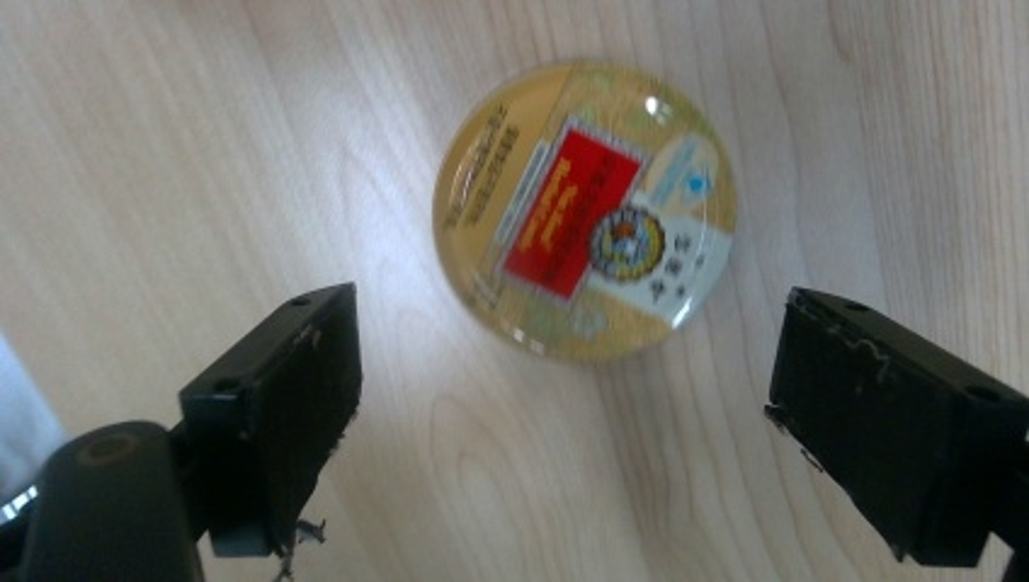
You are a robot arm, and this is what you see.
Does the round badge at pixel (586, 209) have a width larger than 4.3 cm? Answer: Yes.
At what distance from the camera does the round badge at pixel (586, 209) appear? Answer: 119 mm.
